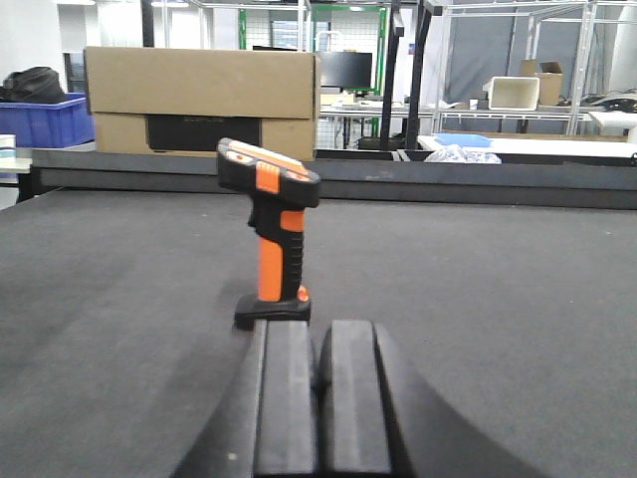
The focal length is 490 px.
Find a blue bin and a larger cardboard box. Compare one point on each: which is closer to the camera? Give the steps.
Blue bin: pixel (61, 124), depth ≈ 175.2 cm
Larger cardboard box: pixel (157, 100), depth ≈ 103.2 cm
Depths: 103.2 < 175.2
Closer: larger cardboard box
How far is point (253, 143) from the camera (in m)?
1.061
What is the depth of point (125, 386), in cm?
40.1
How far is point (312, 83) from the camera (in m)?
1.019
